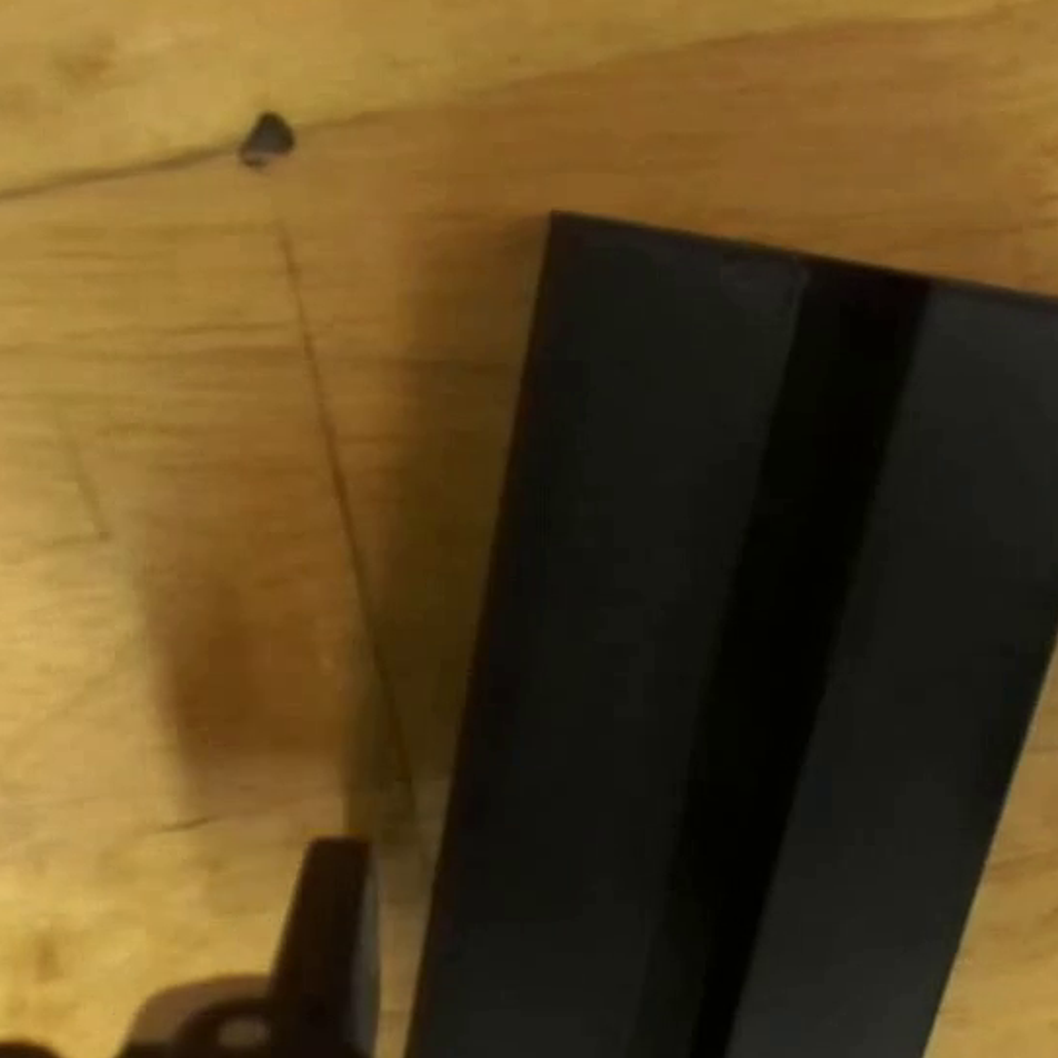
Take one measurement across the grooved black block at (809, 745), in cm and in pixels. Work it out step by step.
Physical span ≈ 6.2 cm
Edges: (470, 685), (1007, 781)
Apparent span = √((1007 − 470)² + (781 − 685)²) = 546 px
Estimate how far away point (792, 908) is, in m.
0.17
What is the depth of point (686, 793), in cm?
16.0
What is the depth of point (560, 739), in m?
0.16
